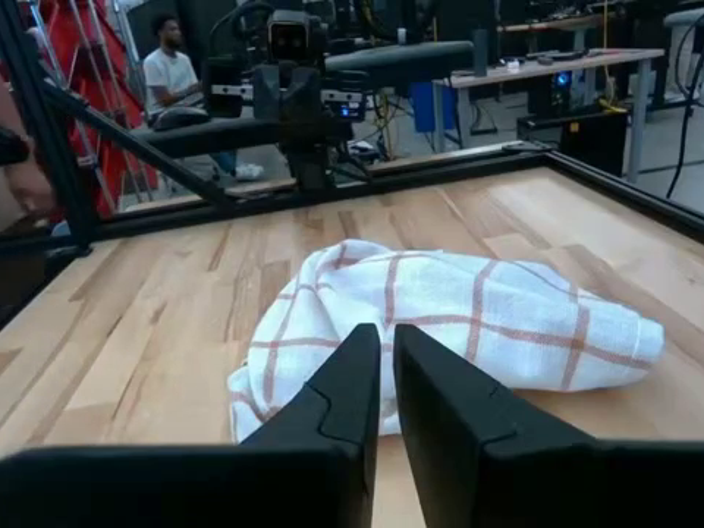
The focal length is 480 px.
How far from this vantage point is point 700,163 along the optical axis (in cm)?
298.7

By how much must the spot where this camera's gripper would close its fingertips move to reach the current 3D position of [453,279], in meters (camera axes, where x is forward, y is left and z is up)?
(0.177, -0.052, 0.010)

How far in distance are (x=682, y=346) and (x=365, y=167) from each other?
1.760 feet

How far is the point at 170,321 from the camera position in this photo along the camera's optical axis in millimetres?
475

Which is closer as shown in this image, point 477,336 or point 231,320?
point 477,336

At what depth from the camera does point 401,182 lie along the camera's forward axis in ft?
2.476

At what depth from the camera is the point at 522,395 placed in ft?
1.036

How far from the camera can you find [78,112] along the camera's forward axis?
2.111 feet

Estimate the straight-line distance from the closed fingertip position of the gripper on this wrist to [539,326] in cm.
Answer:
20.2

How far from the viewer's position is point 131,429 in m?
0.340

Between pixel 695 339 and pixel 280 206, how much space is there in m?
0.561

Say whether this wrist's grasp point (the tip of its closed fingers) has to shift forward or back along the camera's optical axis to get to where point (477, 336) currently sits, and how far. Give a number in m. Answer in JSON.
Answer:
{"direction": "forward", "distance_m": 0.169}

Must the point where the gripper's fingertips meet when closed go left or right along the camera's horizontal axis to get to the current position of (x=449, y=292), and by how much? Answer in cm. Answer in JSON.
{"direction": "right", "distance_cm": 4.9}

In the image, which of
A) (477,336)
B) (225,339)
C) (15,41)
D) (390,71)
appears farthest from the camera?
(390,71)

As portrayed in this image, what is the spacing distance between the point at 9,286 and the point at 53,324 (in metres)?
0.331

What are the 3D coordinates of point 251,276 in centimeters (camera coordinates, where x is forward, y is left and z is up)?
(54.5, 11.6, -1.4)

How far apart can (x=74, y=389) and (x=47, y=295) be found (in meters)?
0.243

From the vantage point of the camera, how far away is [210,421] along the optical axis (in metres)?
0.337

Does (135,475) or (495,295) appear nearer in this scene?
(135,475)

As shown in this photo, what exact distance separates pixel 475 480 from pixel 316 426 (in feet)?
0.069

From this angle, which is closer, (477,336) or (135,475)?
(135,475)

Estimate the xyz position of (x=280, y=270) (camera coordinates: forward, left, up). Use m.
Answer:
(0.550, 0.083, -0.008)

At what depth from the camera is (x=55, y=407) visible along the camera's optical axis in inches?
14.75

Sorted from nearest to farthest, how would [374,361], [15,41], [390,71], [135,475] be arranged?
[135,475], [374,361], [15,41], [390,71]

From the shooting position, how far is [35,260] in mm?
741

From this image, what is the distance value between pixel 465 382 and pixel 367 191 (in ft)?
2.270

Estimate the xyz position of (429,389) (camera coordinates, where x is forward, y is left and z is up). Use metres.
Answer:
(0.076, -0.012, -0.020)
